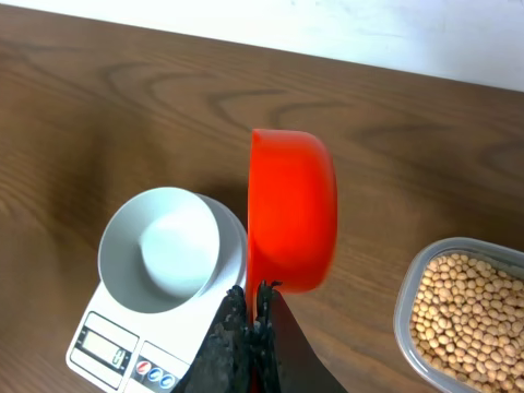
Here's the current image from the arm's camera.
Centering the claw on the red scoop at pixel (292, 213) means moving it 1.4 centimetres to the right and 2.4 centimetres up.
For alignment with the beans at pixel (486, 318), the direction of travel is right.
Along the gripper's pointing direction, the red scoop at pixel (292, 213) lies ahead of the fingertips by 1.9 centimetres.
